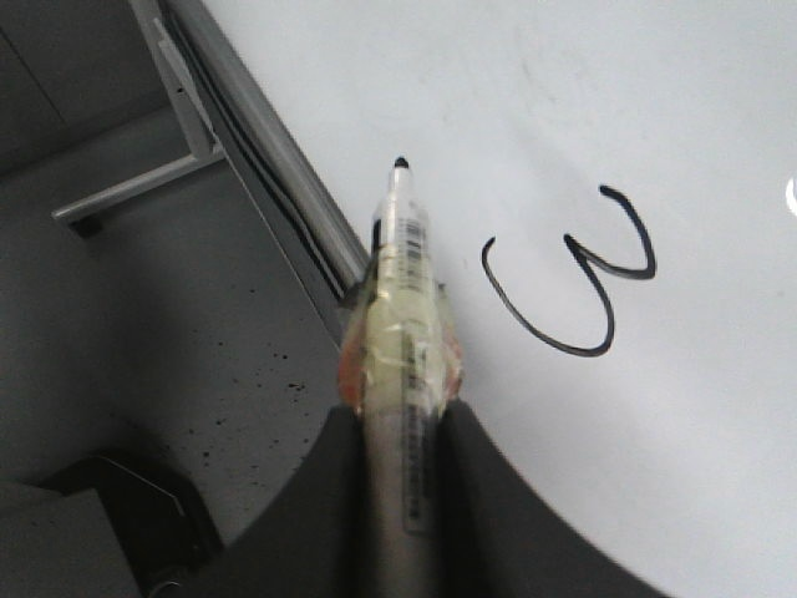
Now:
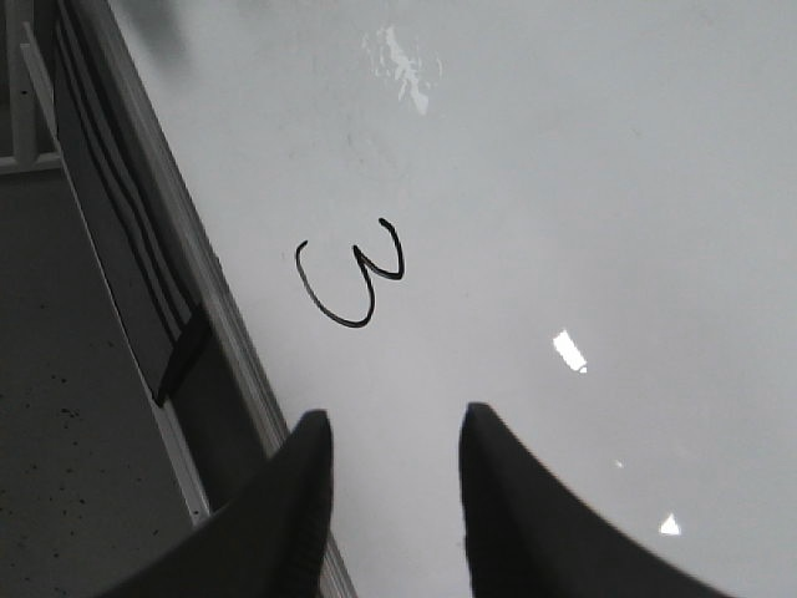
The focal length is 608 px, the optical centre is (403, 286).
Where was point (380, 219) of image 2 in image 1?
[601, 188]
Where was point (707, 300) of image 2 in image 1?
out of view
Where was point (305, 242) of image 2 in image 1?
[492, 239]
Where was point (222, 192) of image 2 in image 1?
[368, 188]
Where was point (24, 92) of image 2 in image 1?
[178, 90]
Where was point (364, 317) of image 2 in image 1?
[601, 340]
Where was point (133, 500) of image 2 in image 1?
hidden
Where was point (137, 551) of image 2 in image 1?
hidden
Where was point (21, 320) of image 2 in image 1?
[237, 307]
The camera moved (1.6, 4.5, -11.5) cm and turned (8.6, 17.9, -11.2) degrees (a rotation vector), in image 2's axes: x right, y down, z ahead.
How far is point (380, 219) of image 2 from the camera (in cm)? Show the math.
Same point in image 1: (601, 188)
Lens distortion: small
Corrected for the turn = (601, 188) rotated by (-8.6, -17.9, 11.2) degrees = (410, 303)
Disparity in y = 303 - 219 = 84 px
Pixels from centre = 303 - 286 = 17 px
Depth = (focal length * move down - pixels from centre * move ahead) / disparity = (608 * 4.5 - 17 * (-11.5)) / 84 = (2736 - (-195.5)) / 84 = 2931.5 / 84 = 34.9 cm
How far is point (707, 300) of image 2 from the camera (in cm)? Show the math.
Same point in image 1: out of view, so can't triangulate
Depth ~ 28.7 cm
